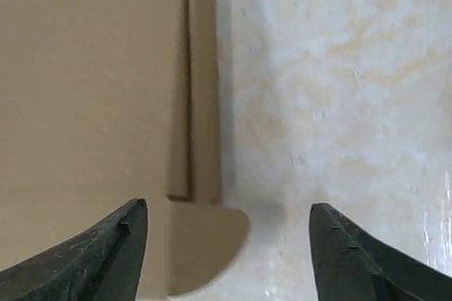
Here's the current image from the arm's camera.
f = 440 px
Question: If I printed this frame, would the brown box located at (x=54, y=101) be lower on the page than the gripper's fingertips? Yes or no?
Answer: No.

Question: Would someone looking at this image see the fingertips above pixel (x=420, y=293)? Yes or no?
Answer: Yes.

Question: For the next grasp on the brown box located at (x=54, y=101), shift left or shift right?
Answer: Left.

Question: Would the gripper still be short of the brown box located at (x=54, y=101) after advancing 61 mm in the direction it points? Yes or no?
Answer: Yes.

